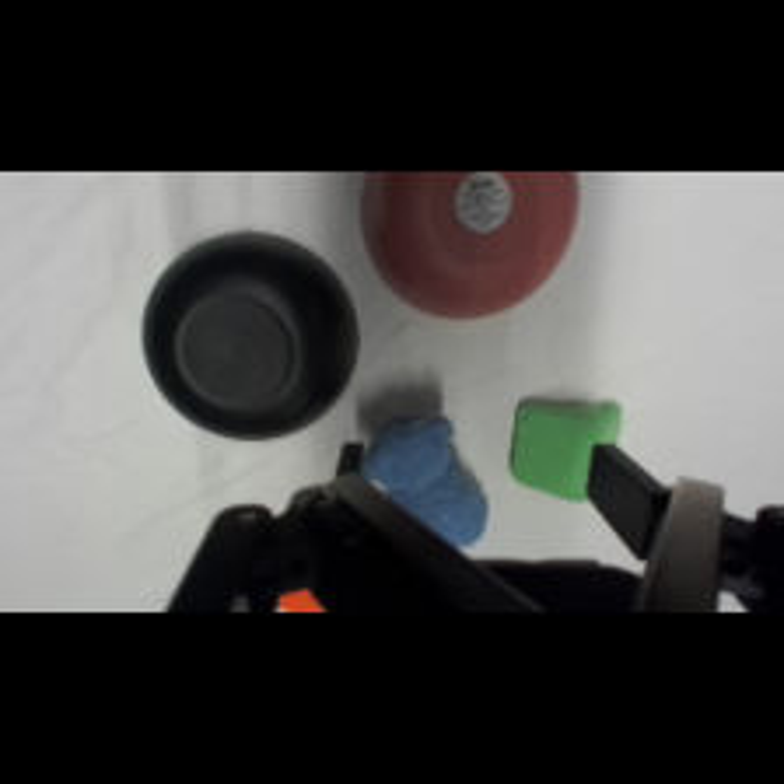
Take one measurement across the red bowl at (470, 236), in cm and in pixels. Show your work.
Actual size: about 15.9 cm
Opposite edges: (369, 245), (565, 245)
Apparent size = 565 - 369 = 196 px
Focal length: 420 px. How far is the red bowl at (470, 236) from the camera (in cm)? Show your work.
Distance from the camera = focal length * actual size / apparent size = 420 * 15.9 / 196 = 34.1 cm
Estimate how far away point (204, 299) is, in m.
0.30
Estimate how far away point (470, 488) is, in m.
0.37
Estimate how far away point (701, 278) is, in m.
0.38
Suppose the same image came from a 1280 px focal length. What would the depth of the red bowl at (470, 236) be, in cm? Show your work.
Distance from the camera = focal length * actual size / apparent size = 1280 * 15.9 / 196 = 103.8 cm
